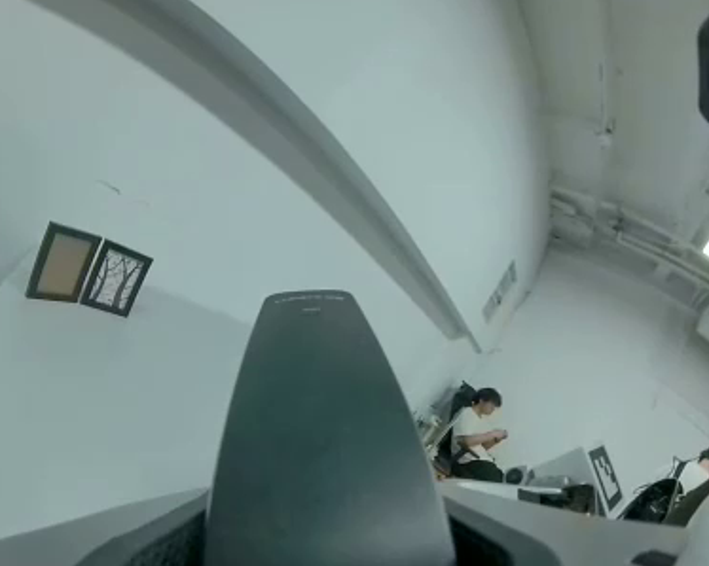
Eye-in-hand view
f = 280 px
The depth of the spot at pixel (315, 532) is 5.7 cm.
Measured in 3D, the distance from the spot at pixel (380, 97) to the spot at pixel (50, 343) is 108.4 cm.
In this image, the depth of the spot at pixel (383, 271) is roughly 148.7 cm.
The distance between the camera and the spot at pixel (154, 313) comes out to 62.5 cm.
